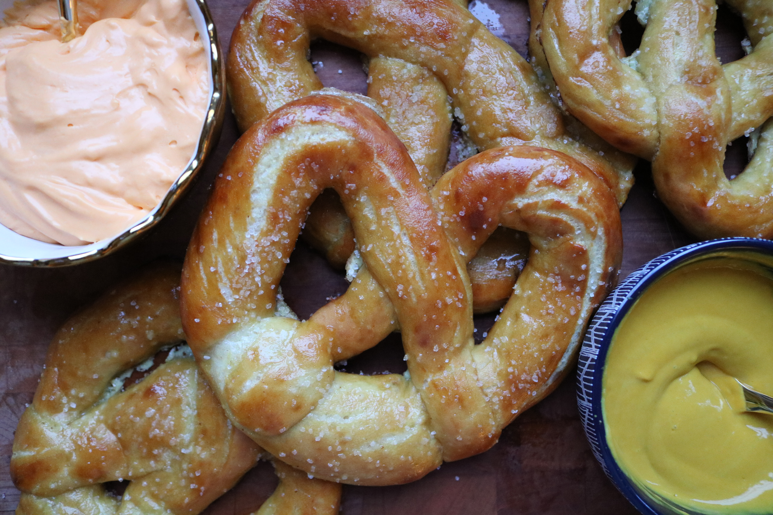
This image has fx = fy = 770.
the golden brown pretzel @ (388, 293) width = 13.5 centimetres
